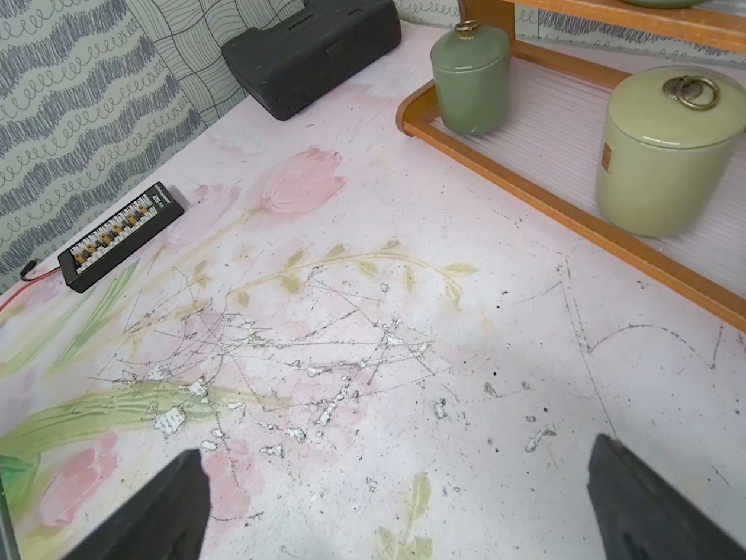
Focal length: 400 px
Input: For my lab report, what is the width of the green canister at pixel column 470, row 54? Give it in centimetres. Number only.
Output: 7.1
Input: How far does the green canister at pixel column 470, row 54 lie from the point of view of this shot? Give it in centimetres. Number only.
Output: 36.6
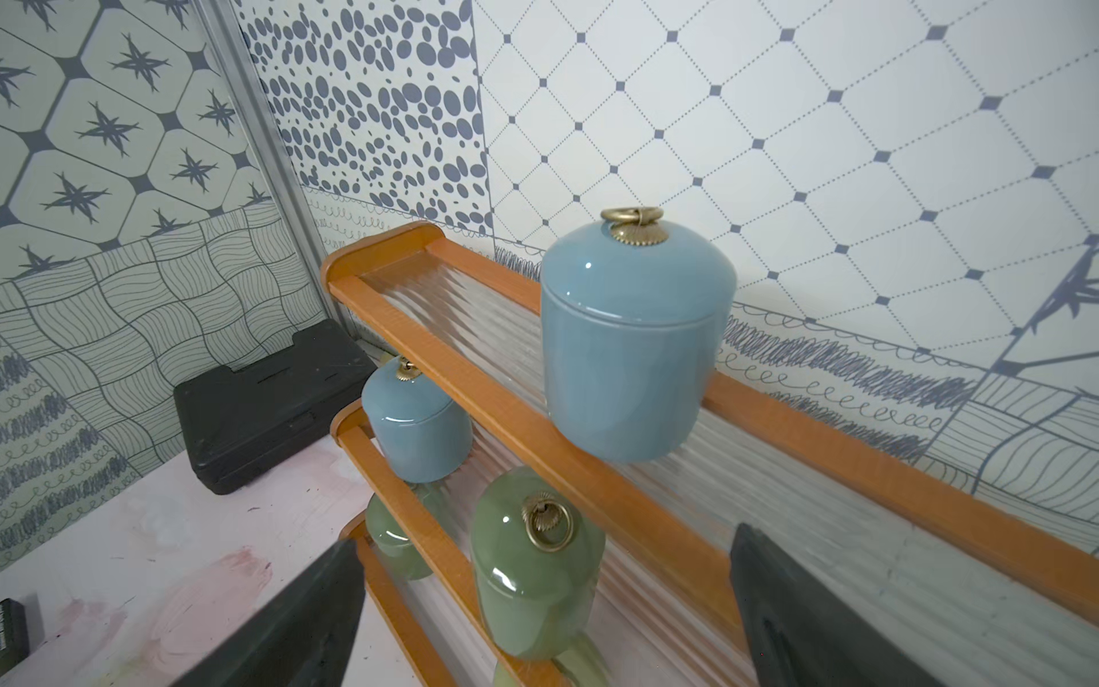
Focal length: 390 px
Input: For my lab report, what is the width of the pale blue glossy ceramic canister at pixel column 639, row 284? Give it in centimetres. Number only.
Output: 6.6
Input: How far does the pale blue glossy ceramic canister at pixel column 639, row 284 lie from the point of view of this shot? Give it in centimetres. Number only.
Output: 13.0
